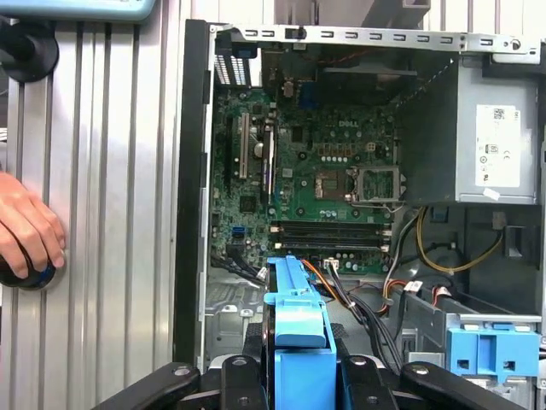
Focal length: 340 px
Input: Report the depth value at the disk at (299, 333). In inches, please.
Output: 4.6 inches
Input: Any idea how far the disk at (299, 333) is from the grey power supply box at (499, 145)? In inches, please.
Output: 12.1 inches
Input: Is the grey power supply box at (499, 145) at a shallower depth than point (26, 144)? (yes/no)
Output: Yes
